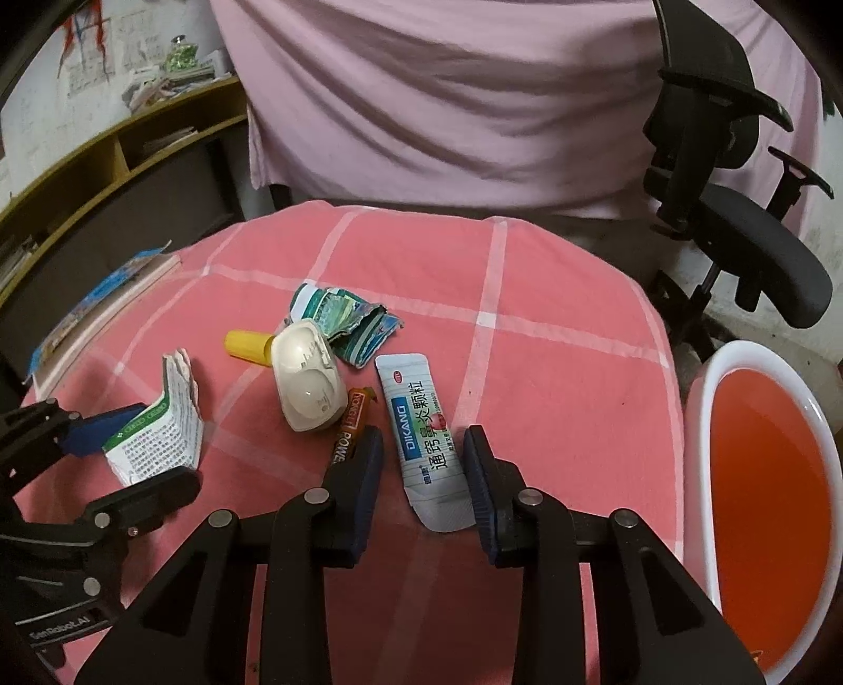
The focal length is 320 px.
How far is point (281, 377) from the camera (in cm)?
12.6
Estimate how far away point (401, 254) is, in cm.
18.8
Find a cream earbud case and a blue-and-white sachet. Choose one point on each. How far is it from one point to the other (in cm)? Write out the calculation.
Cream earbud case: pixel (306, 390), depth ≈ 12.1 cm
Blue-and-white sachet: pixel (427, 438), depth ≈ 11.6 cm
Gap across the image ≈ 5.0 cm
Depth gap = 12.1 - 11.6 = 0.5 cm
Straight-line distance = √(gap across the image² + depth gap²) = √(5.0² + 0.5²) = 5.0 cm
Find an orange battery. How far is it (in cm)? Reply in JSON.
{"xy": [351, 422], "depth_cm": 11.8}
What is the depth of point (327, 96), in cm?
64.5
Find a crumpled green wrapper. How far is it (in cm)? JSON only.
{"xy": [343, 322], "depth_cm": 14.5}
